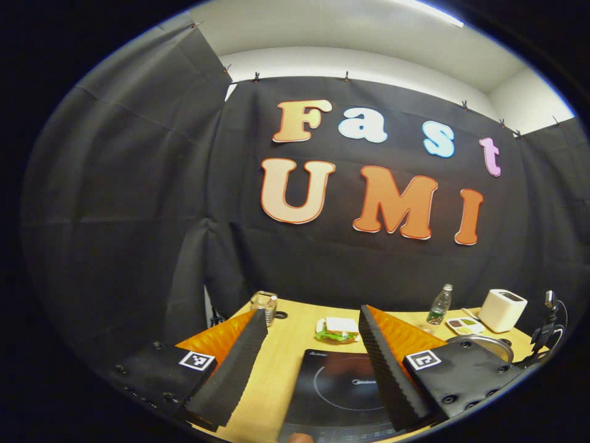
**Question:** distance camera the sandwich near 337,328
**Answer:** 0.518 meters

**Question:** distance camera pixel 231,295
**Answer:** 0.929 meters

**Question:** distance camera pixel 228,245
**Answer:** 0.920 meters

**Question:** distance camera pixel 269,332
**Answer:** 0.537 meters

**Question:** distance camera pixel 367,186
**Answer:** 0.800 meters

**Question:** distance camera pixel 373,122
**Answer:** 0.794 meters

